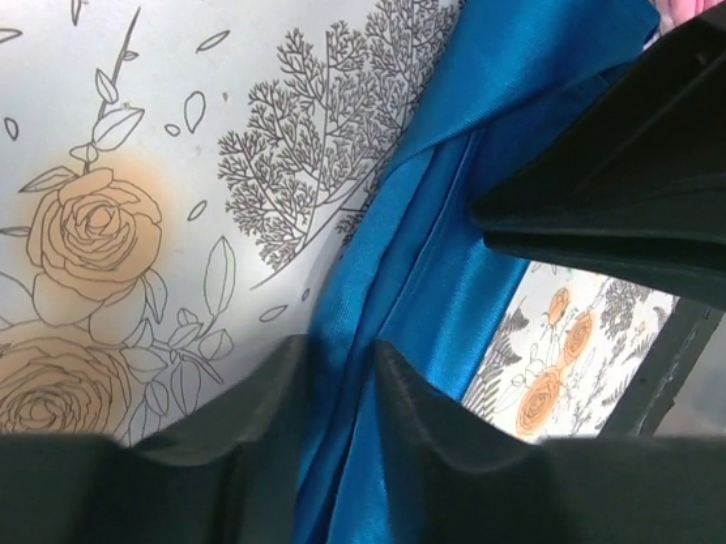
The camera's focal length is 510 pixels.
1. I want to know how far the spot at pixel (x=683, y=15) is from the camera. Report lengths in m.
0.225 metres
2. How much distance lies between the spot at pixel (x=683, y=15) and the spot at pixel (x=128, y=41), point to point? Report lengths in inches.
9.1 inches
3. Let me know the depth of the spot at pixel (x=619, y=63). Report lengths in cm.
17.0 centimetres
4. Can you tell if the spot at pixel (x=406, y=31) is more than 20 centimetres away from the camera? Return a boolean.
false
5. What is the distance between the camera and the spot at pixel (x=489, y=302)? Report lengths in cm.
18.2 centimetres
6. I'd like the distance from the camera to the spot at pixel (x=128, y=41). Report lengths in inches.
3.9 inches
